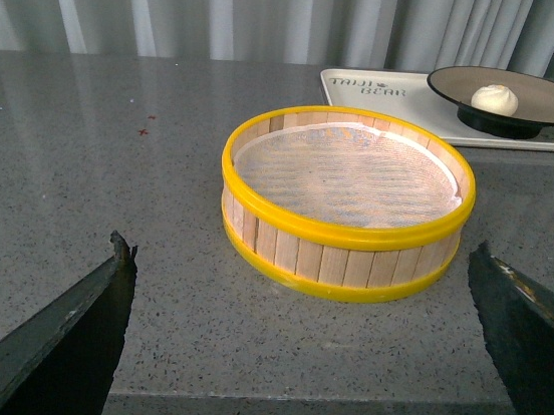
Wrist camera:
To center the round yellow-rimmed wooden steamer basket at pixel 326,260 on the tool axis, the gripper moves 37 millimeters to the right and 120 millimeters down.
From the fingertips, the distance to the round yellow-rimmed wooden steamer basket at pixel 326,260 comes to 187 millimeters.
